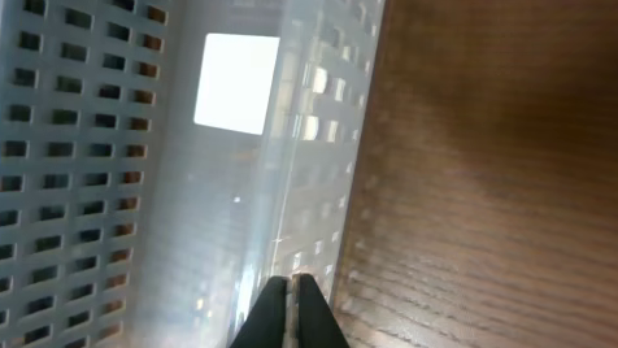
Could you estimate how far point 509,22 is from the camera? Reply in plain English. 0.156 meters, roughly.
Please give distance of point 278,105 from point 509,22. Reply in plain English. About 0.098 meters.
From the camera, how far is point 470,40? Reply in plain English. Depth: 0.162 meters.
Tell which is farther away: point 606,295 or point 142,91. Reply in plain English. That would be point 142,91.
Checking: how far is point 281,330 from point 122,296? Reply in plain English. I'd say 0.185 meters.
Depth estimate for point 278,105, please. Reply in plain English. Estimated at 0.190 meters.
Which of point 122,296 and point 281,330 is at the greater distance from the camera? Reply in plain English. I think point 122,296.
